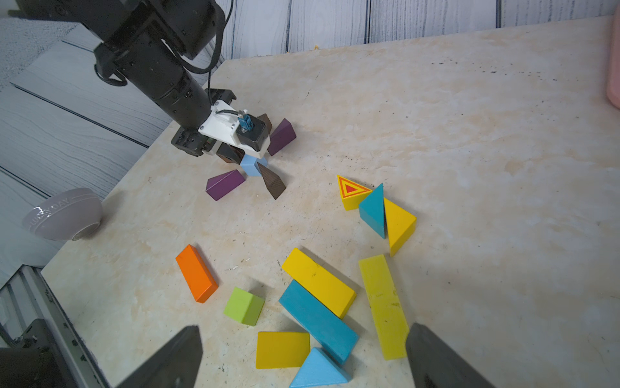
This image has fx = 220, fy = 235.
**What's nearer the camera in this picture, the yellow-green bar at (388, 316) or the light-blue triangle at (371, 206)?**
For the yellow-green bar at (388, 316) versus the light-blue triangle at (371, 206), closer to the camera is the yellow-green bar.

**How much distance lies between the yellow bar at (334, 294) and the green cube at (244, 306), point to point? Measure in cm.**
In the real scene, the yellow bar at (334, 294) and the green cube at (244, 306) are separated by 10.0 centimetres, point to point.

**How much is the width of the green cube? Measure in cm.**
The green cube has a width of 3.8 centimetres.

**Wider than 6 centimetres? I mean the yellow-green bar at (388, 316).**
no

